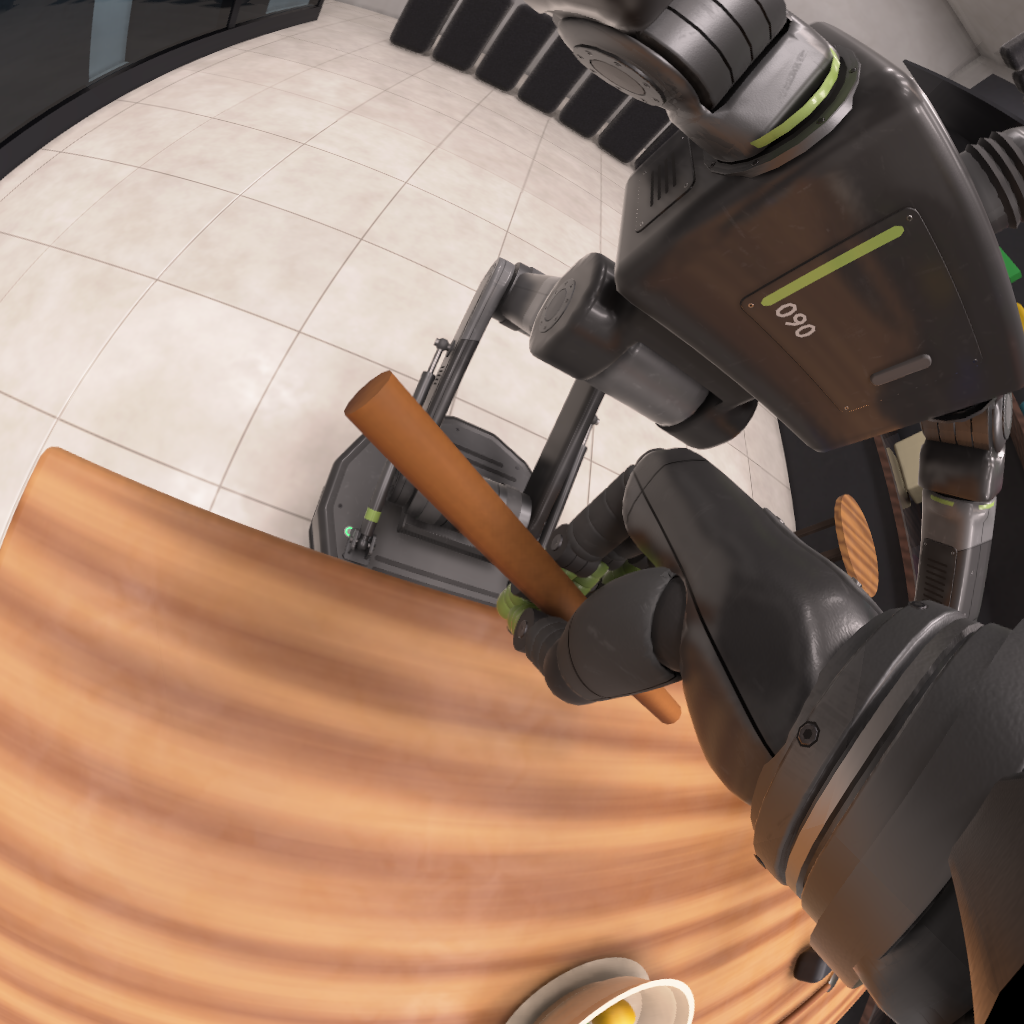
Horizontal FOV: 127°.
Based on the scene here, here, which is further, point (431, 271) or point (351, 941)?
point (431, 271)

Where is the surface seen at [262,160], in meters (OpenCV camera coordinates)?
(-0.973, -1.371, 1.242)

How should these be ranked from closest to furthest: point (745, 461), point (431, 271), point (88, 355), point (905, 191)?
1. point (905, 191)
2. point (88, 355)
3. point (431, 271)
4. point (745, 461)

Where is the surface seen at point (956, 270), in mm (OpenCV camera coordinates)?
(263, -143, 153)

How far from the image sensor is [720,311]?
0.266m

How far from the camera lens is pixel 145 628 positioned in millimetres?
186

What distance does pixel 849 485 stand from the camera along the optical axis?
1.941 meters

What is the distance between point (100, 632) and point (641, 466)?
0.272 meters

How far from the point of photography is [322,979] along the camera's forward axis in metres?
0.153

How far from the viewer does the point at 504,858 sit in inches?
9.36

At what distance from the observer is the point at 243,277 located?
3.552 ft

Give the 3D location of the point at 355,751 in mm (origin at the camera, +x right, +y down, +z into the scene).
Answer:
(-87, 133, 223)

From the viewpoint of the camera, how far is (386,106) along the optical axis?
1.741 meters

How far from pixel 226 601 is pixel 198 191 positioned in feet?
5.663

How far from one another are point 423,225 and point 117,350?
1.183 m

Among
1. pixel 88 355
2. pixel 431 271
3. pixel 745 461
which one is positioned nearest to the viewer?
pixel 88 355

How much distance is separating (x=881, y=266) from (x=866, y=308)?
3.7 cm

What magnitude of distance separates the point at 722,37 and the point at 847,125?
0.071 meters

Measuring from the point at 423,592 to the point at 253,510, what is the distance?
849 mm

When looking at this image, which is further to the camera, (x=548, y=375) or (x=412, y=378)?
(x=548, y=375)

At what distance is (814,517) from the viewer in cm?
209.5

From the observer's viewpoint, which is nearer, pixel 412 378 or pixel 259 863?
pixel 259 863

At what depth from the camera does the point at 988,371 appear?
0.655ft
